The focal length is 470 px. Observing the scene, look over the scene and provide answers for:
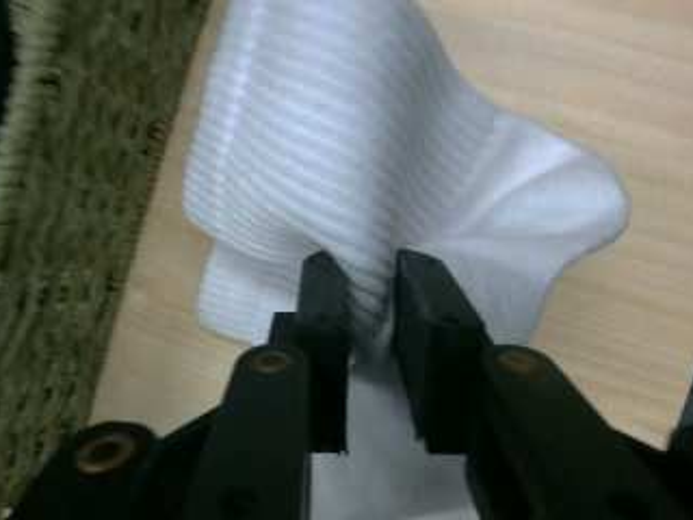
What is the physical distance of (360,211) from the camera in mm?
101

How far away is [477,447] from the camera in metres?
0.069

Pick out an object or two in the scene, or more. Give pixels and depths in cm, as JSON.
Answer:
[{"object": "white sock", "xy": [347, 139], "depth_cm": 9.8}]

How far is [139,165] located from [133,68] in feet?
0.108

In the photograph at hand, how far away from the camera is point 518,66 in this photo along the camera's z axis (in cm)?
16.0

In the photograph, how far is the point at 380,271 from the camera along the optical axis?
10.6 cm

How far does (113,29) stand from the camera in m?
0.125

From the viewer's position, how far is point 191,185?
0.116 metres

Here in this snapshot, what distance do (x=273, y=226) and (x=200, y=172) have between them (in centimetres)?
2.3

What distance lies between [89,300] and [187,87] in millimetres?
84

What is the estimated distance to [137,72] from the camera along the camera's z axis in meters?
0.141

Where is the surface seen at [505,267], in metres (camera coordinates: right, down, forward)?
(0.041, 0.002, 0.122)

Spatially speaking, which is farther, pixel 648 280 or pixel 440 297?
pixel 648 280

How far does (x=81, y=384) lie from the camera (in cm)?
16.4

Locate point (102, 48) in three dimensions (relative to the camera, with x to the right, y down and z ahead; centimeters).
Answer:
(-6.6, -5.7, 12.4)

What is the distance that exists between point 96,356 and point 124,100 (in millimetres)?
92

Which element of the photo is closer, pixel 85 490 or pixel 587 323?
pixel 85 490

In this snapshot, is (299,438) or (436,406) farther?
(436,406)
